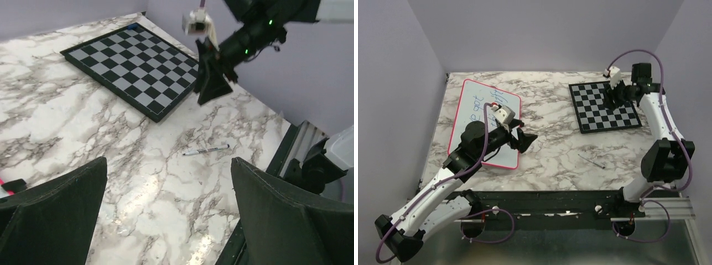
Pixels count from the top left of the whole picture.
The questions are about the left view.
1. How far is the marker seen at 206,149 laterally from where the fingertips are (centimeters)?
right by 7.5 centimeters
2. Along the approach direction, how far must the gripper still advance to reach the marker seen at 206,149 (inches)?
9.2 inches
